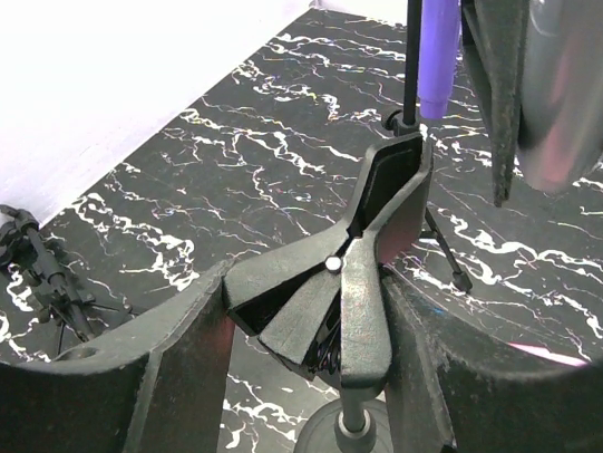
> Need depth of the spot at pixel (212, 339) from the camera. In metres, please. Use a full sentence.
Measured from the camera, the spot at pixel (212, 339) is 0.12 metres away.
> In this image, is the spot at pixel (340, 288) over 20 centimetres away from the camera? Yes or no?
no
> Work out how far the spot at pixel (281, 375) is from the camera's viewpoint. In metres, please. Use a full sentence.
The spot at pixel (281, 375) sits 0.42 metres from the camera.
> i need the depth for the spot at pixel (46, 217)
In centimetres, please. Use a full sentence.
The z-distance from the camera to the spot at pixel (46, 217) is 59 centimetres.
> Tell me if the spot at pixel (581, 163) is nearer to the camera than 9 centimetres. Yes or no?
no
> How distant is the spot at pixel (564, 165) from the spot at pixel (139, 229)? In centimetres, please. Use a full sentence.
As the crow flies, the spot at pixel (139, 229) to the spot at pixel (564, 165) is 51 centimetres.
